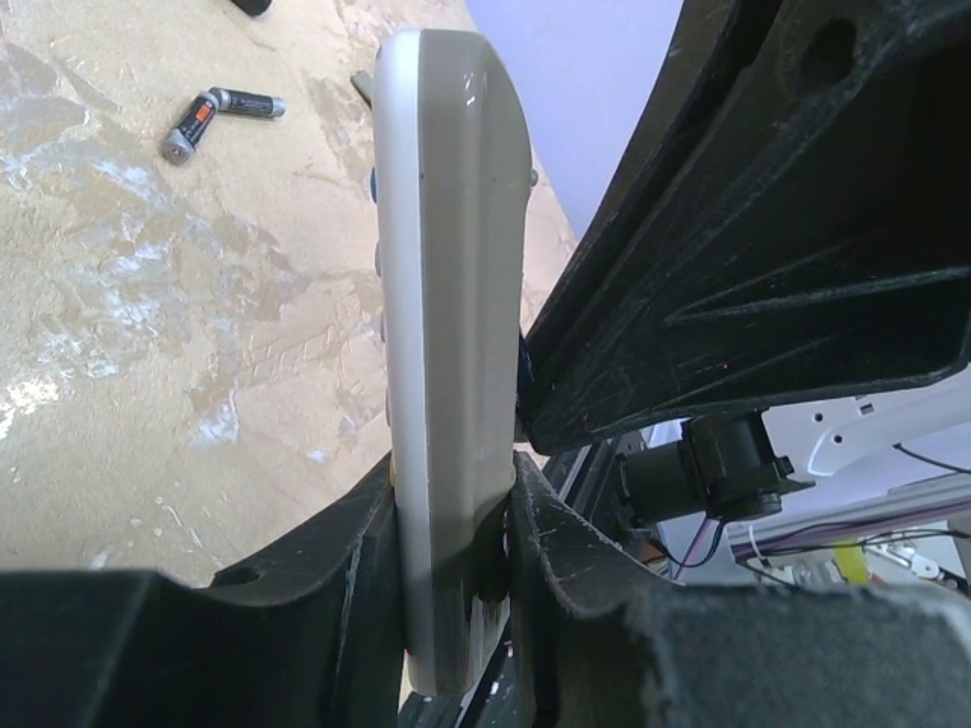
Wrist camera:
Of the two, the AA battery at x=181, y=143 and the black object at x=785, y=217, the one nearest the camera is the black object.
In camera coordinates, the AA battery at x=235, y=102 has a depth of 28 cm.
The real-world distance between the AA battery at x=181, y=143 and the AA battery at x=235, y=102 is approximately 5 cm.
